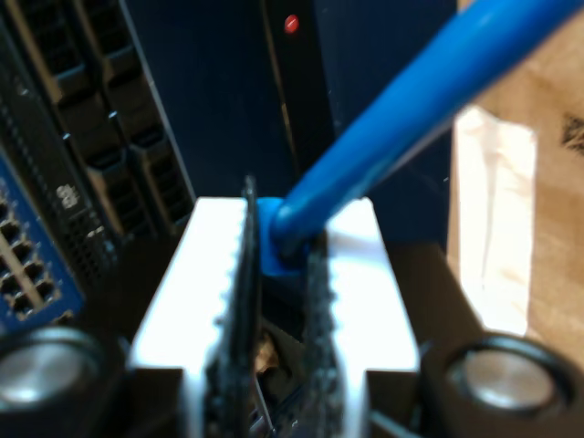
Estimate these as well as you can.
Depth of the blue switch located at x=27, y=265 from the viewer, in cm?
31.5 centimeters.

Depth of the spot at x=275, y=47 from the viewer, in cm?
40.7 centimeters.

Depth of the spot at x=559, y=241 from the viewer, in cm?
33.3 centimeters.

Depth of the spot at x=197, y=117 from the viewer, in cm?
38.6 centimeters.

